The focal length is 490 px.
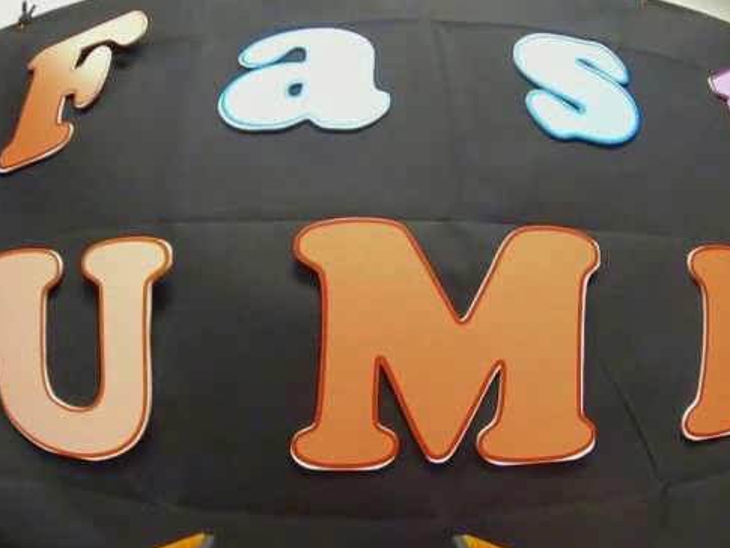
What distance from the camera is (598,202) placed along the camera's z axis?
1.934 ft

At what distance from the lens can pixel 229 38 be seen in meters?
0.698

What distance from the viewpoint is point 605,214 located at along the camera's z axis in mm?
585

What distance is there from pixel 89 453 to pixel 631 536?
77.9 centimetres

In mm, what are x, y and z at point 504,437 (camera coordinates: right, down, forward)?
(171, 216, 527)

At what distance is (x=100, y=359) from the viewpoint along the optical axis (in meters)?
0.554

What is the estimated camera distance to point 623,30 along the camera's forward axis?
697 mm

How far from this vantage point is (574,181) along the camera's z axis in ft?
1.967

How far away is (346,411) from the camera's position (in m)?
0.534

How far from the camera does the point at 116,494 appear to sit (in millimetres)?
517

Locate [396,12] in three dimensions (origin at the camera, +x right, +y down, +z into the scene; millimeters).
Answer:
(61, -508, 707)

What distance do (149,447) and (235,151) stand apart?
46.4 cm

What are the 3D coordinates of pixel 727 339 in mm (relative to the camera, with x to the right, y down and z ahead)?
(525, 83, 544)

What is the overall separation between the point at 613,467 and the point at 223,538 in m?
0.532

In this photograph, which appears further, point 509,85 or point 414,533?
point 509,85

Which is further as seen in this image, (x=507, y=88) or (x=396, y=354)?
(x=507, y=88)

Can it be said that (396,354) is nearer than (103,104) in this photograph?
Yes

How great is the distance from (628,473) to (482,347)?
30.1 centimetres

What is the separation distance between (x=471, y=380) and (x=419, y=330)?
0.298ft

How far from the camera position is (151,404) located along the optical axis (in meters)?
0.537

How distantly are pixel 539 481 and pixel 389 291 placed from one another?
33.4cm
